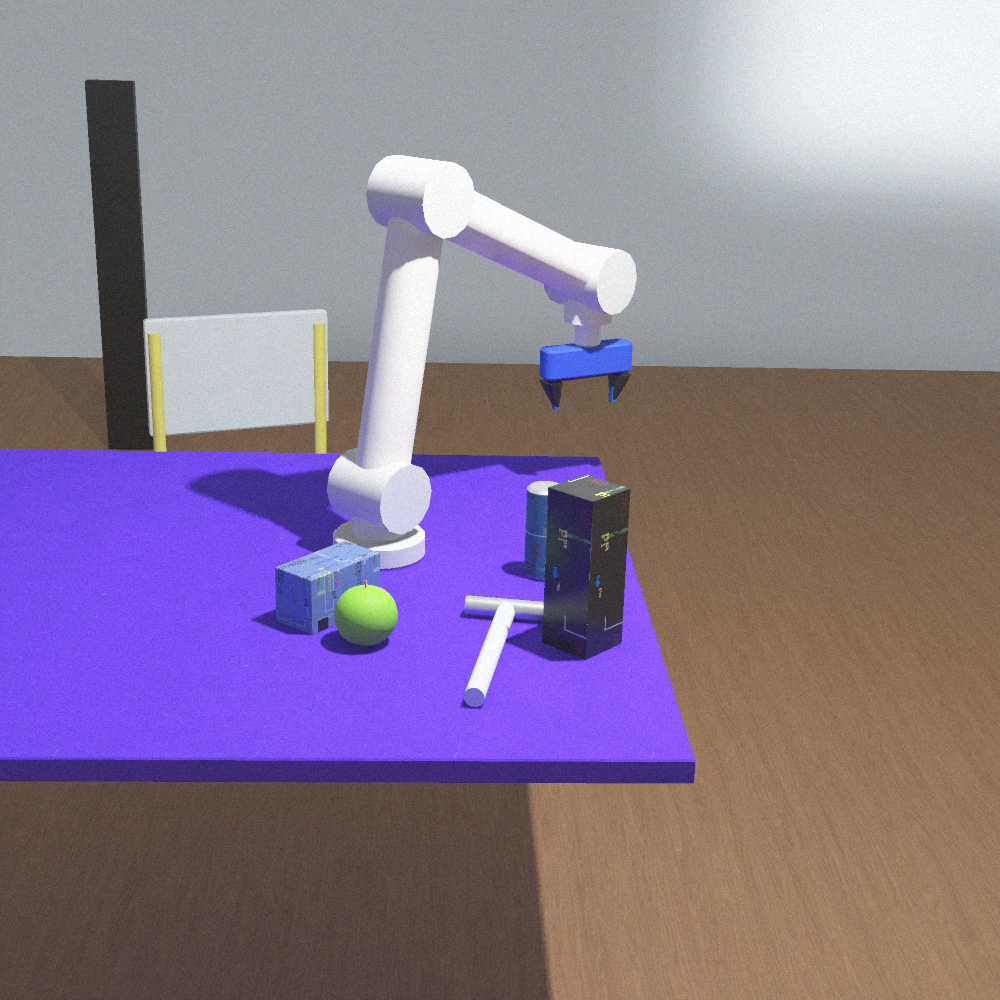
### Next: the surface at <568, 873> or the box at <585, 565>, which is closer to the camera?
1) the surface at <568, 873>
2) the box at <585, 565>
2

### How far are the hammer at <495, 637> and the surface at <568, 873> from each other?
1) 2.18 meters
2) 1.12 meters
2

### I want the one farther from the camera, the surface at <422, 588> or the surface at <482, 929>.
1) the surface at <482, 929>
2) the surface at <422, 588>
1

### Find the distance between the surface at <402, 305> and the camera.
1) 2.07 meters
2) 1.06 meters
1

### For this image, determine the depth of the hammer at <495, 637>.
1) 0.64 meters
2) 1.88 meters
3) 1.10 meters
2

